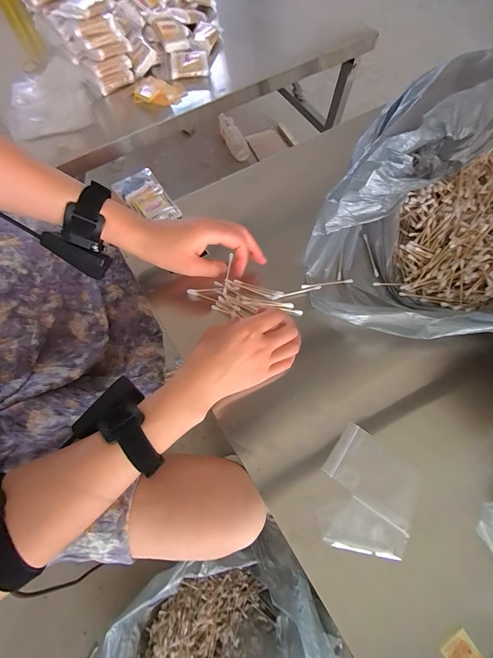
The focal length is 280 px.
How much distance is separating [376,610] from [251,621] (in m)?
0.490

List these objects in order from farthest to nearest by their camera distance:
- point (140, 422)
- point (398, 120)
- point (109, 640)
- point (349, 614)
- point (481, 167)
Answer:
point (109, 640) → point (481, 167) → point (398, 120) → point (349, 614) → point (140, 422)

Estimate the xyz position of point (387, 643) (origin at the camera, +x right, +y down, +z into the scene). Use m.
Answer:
(0.137, 0.305, 0.276)

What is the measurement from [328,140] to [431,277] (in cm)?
70.2

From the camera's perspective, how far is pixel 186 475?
0.303 metres

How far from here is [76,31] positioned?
48.6 centimetres

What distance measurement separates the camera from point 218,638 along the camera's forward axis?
592mm

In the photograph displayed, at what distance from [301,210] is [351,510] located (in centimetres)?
101.3

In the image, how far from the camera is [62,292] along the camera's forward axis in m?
0.432

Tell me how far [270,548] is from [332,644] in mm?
222

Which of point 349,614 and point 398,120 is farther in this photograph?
point 398,120

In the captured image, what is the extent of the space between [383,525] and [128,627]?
25.69 inches

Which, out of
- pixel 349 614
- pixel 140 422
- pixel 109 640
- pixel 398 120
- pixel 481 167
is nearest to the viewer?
pixel 140 422

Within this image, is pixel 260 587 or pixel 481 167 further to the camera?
pixel 260 587

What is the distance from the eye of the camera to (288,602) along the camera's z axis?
1.855 feet

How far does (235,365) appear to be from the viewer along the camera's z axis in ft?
0.956

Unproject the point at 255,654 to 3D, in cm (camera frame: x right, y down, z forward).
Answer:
(1.8, 66.5, 58.2)

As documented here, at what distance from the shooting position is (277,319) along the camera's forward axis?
1.034ft

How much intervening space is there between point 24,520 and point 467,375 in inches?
20.77

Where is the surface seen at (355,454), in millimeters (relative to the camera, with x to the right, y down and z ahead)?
(127, 147, 332)

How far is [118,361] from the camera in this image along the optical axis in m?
0.467

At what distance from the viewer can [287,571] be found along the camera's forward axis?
60.2 centimetres
